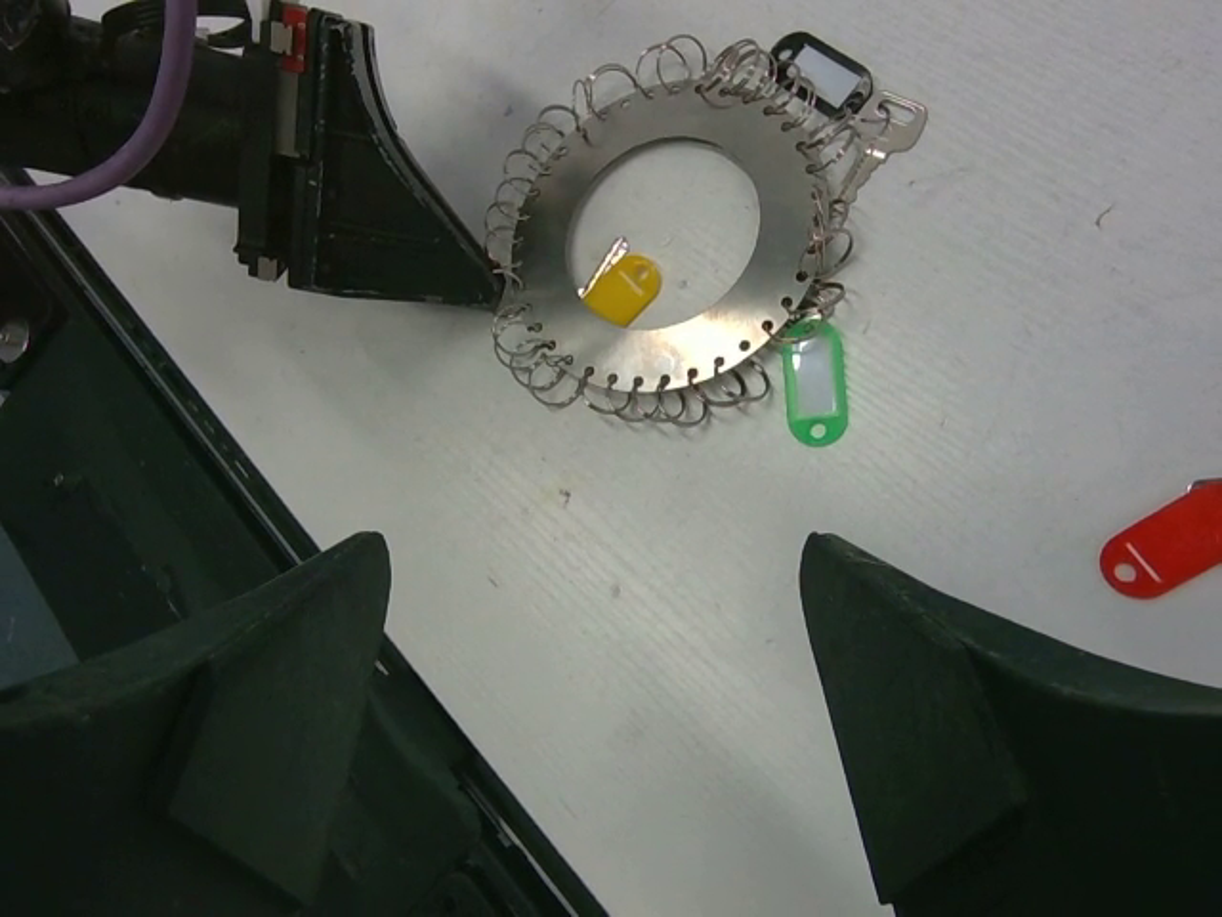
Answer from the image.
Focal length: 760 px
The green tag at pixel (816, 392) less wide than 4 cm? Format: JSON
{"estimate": true}

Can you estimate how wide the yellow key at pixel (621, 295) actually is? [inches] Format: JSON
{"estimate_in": 1.2}

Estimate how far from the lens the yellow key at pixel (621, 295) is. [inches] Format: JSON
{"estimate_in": 12.6}

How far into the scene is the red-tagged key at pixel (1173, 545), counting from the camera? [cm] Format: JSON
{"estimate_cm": 23.5}

